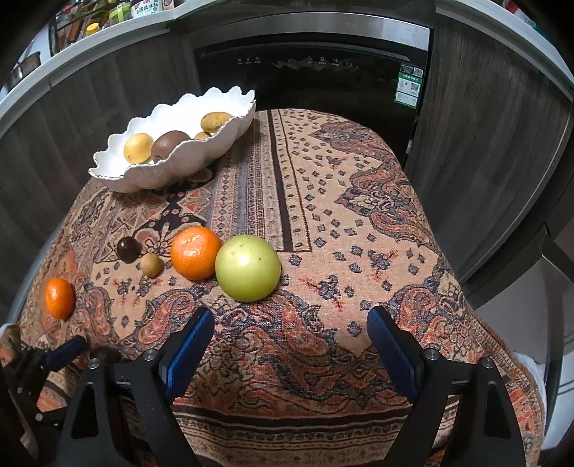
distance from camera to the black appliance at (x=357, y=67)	30.3 cm.
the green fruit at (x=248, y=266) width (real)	4.7 cm.
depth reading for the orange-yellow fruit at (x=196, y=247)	16.2 cm.
